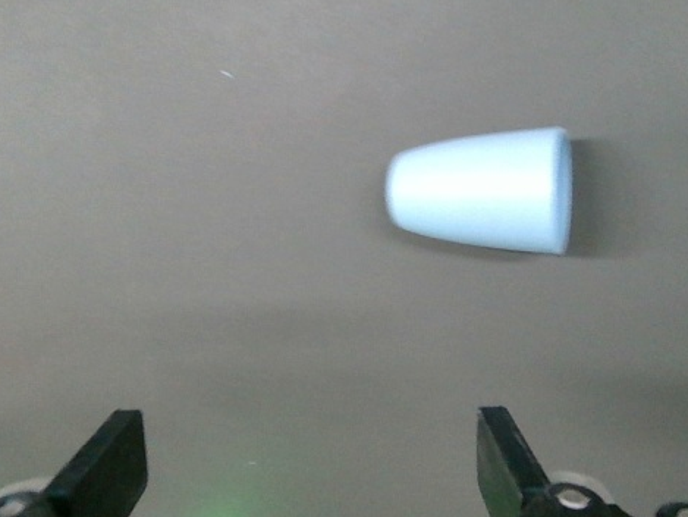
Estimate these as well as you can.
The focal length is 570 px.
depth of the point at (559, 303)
The depth is 15.8 in.
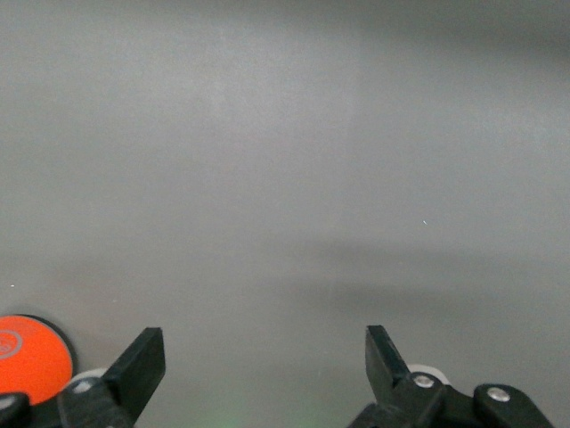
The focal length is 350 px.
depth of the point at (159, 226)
The depth is 22.7 in.
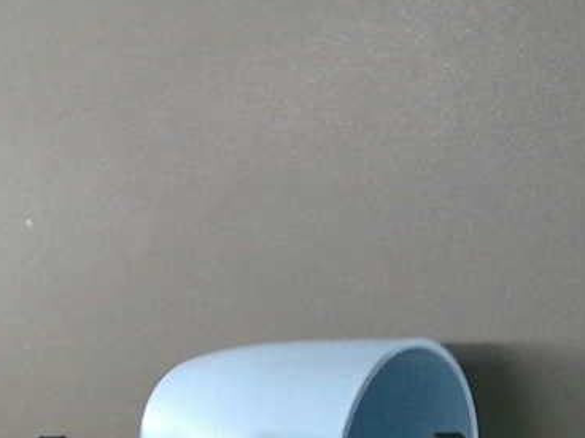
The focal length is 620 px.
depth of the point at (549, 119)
The depth is 7.5 in.
